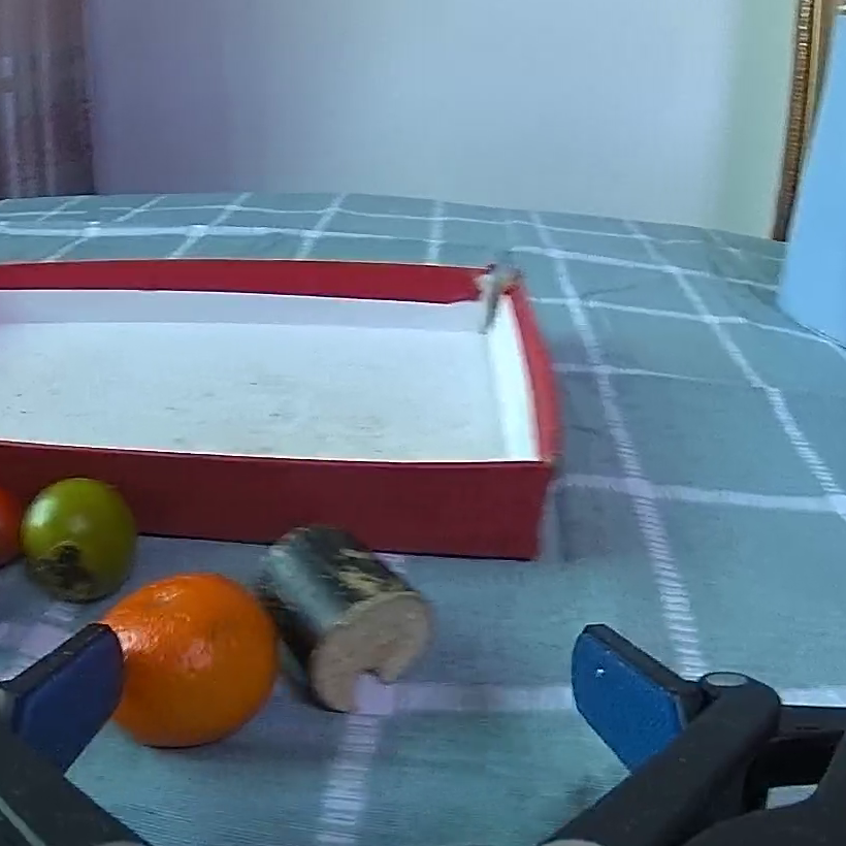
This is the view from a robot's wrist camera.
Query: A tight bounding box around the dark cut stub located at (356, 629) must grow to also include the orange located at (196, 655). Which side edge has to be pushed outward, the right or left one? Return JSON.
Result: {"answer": "left"}
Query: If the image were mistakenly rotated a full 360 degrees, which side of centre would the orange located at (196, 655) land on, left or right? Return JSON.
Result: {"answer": "left"}
